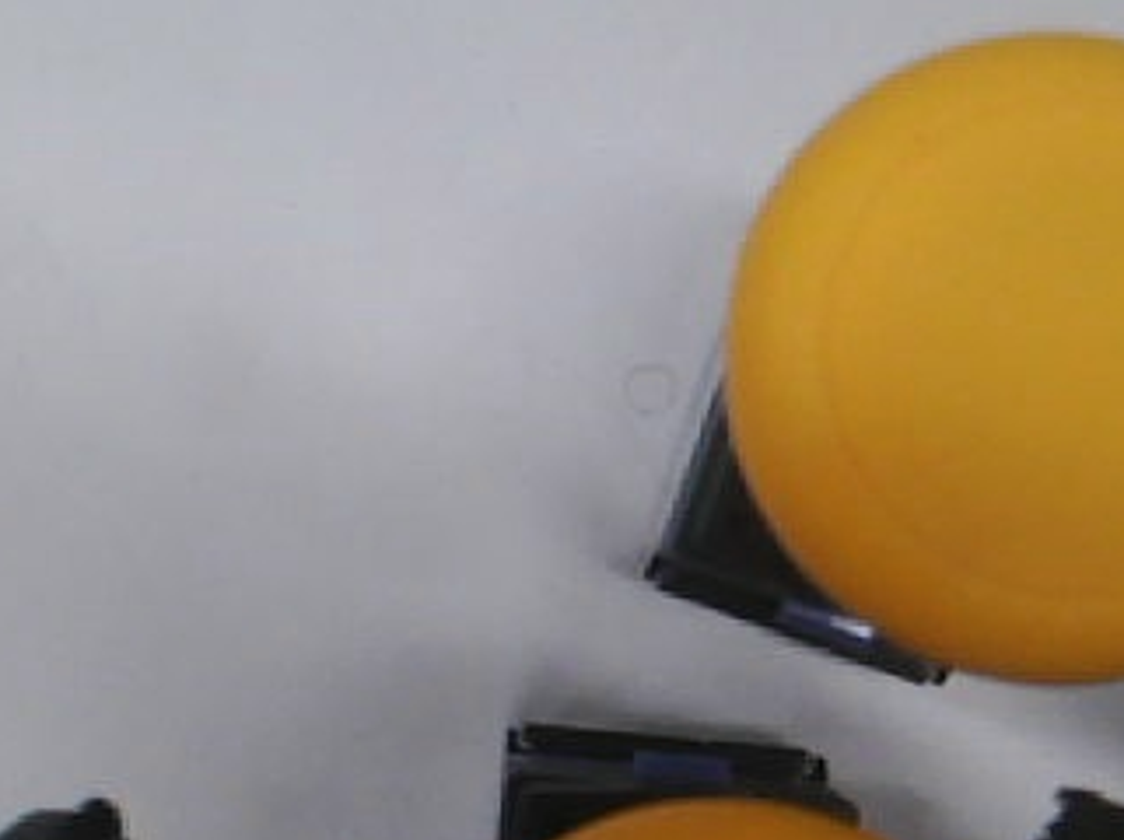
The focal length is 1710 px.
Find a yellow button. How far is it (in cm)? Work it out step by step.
Location: (1055, 334)
Opposite edges: (1055, 36), (1055, 677)
Size in pixels = 677 - 36 = 641 px
Physical size ≈ 3.8 cm
Depth = focal length · physical size / size in pixels = 1710 · 3.8 / 641 = 10.1 cm
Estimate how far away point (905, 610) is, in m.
0.100
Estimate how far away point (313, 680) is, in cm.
17.2
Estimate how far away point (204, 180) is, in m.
0.175
